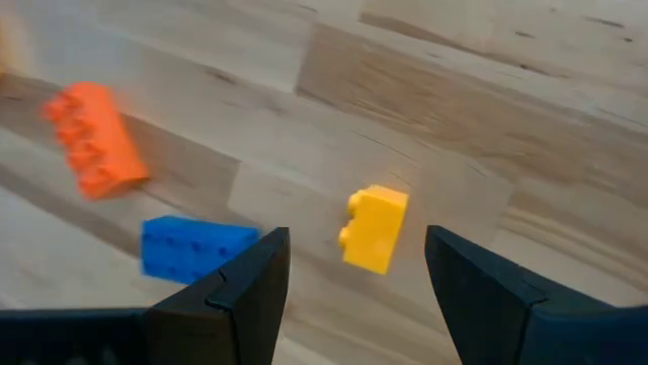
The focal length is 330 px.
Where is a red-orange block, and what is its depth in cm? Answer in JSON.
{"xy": [96, 137], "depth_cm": 18.9}
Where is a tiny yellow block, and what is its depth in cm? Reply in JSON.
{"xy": [374, 228], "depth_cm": 14.0}
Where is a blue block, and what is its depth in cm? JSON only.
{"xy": [192, 248], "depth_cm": 17.8}
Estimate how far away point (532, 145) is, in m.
0.149
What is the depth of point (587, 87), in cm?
14.1
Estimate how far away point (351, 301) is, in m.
0.180
